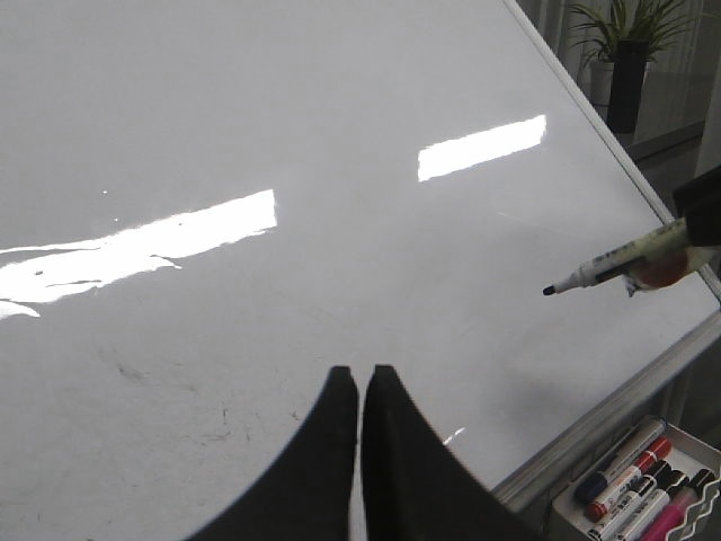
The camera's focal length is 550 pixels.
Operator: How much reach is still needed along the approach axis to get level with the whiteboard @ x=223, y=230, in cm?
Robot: 21.8 centimeters
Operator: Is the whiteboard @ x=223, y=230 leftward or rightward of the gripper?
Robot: left
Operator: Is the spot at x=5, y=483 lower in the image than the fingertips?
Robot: yes
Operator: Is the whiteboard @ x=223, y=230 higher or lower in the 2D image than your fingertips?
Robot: higher
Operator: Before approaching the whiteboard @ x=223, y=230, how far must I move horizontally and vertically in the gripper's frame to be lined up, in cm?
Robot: left 7.9 centimeters, down 3.5 centimeters
